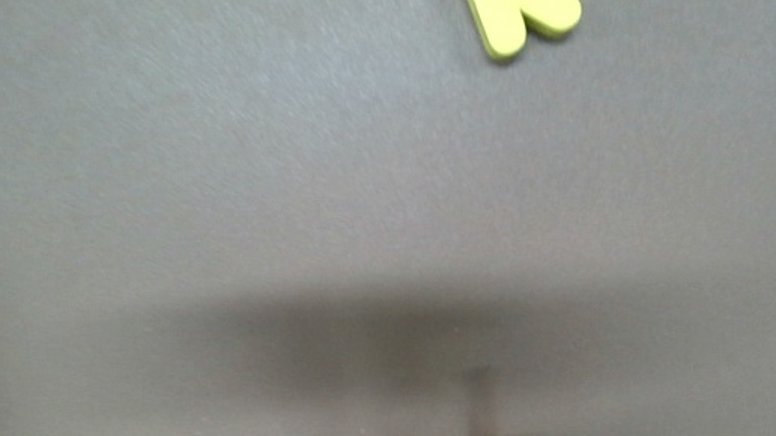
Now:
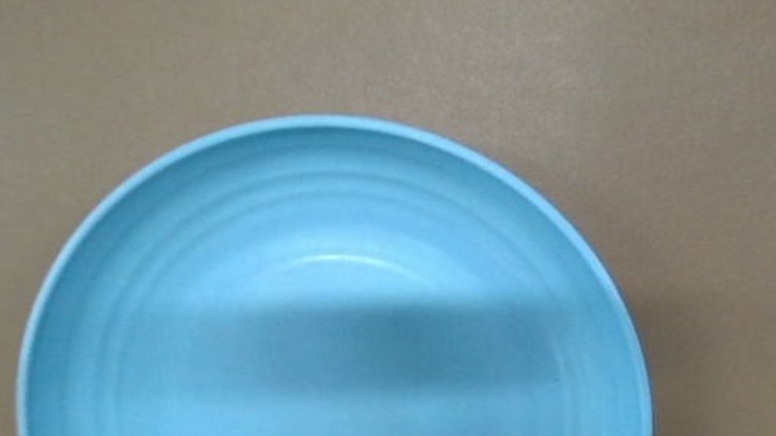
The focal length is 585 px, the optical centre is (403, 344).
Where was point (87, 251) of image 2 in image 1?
out of view
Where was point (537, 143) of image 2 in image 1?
out of view
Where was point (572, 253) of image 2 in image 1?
out of view
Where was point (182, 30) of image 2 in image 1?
out of view
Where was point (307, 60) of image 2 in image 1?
out of view
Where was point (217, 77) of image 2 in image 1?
out of view
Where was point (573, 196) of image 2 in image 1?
out of view
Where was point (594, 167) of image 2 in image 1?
out of view
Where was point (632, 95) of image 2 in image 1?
out of view
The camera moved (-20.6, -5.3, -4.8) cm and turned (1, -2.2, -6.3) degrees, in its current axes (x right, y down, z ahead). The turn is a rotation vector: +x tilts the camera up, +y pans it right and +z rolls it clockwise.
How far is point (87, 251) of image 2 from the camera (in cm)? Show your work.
In image 1: out of view, so can't triangulate
Estimated depth ≈ 17.3 cm
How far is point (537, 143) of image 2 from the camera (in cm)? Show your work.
In image 1: out of view, so can't triangulate
Estimated depth ≈ 18.2 cm
